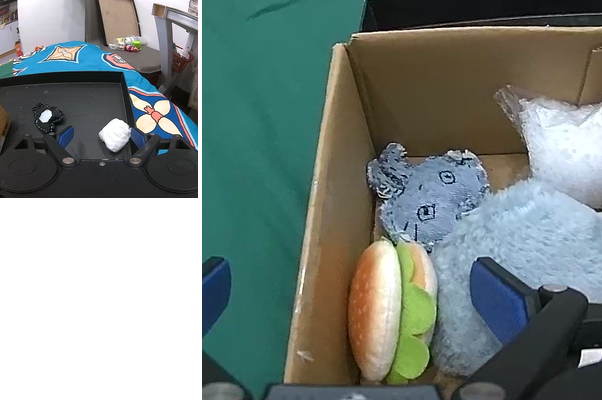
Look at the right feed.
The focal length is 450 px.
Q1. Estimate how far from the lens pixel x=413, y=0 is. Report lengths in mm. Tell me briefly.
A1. It's 319 millimetres away.

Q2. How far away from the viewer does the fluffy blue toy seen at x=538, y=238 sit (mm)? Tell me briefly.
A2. Around 155 millimetres.

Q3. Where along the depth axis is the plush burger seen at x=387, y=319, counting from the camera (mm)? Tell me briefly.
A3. Its depth is about 153 millimetres.

